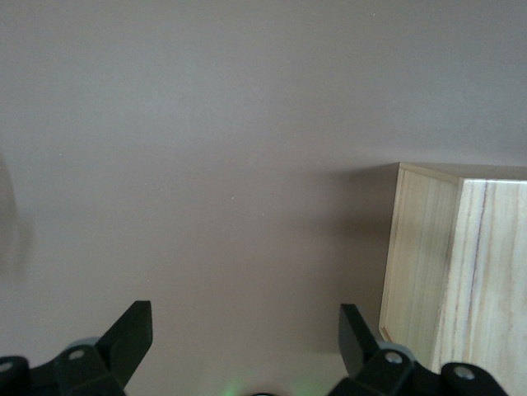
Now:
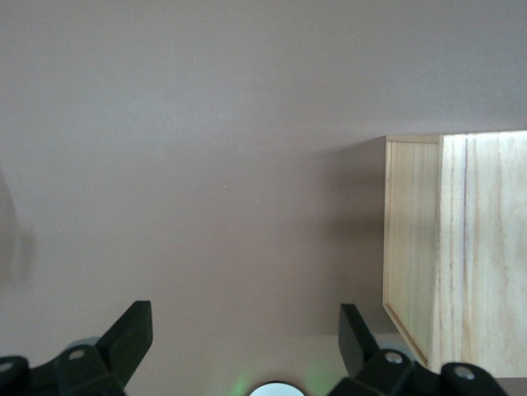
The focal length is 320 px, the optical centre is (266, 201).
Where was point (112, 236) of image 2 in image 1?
[113, 236]
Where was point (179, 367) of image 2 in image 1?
[168, 371]
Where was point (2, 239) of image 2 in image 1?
[0, 229]
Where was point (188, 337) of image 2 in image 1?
[180, 343]
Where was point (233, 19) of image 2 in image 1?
[257, 29]
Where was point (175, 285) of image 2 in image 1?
[173, 291]
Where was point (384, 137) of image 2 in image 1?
[397, 163]
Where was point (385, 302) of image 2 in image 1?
[382, 326]
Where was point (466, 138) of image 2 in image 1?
[486, 183]
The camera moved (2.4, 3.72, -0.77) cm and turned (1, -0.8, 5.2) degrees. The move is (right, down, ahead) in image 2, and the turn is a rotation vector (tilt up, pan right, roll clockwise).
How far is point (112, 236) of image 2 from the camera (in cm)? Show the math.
Same point in image 1: (113, 236)
Lens distortion: small
Corrected for the turn = (113, 236) rotated by (-1, 0.8, -5.2) degrees = (122, 255)
Parallax in y = 255 − 236 = 19 px
Pixels from centre = 255 − 201 = 54 px
Depth = (focal length × move down − pixels from centre × move ahead) / parallax = (320 × 3.72 − 54 × (-0.77)) / 19 = (1190.4 − (-41.58)) / 19 = 1231.98 / 19 = 64.8 cm
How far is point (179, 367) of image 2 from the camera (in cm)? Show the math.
Same point in image 1: (168, 371)
Lens distortion: small
Corrected for the turn = (168, 371) rotated by (-1, 0.8, -5.2) degrees = (188, 386)
Parallax in y = 386 − 367 = 19 px
Pixels from centre = 386 − 201 = 185 px
Depth = (focal length × move down − pixels from centre × move ahead) / parallax = (320 × 3.72 − 185 × (-0.77)) / 19 = (1190.4 − (-142.45)) / 19 = 1332.85 / 19 = 70.1 cm
